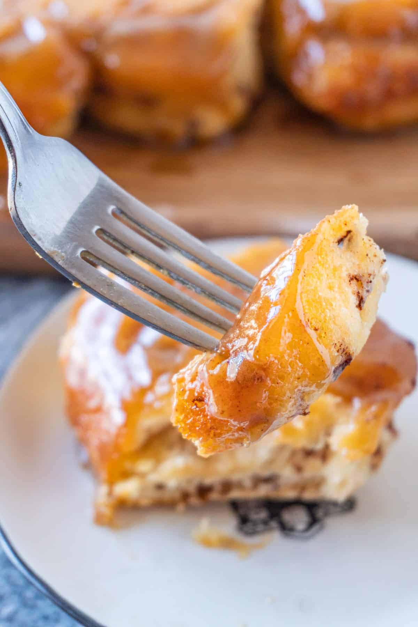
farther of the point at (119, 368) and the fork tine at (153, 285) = point at (119, 368)
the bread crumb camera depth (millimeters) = 313
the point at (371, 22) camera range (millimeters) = 430
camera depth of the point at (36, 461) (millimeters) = 329
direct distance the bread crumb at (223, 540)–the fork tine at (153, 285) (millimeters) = 89
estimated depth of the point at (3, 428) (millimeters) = 334
